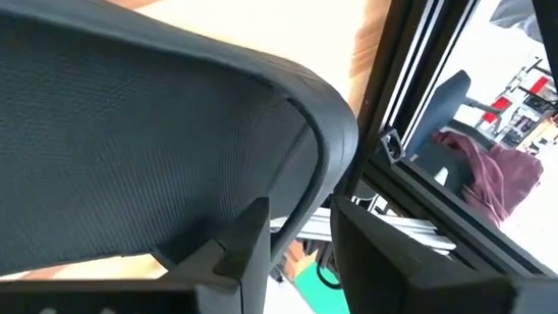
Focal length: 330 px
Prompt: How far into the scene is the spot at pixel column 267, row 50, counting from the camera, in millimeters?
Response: About 153 mm.

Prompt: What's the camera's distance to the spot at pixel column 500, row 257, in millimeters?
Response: It's about 235 mm away.

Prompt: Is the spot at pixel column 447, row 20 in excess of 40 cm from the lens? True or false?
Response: False.

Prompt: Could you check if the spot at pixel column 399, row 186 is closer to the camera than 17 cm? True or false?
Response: False.

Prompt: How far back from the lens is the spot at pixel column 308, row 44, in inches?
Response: It's 6.7 in away.

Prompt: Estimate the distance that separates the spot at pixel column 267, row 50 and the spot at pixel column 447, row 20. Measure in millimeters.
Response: Best guess: 143 mm.

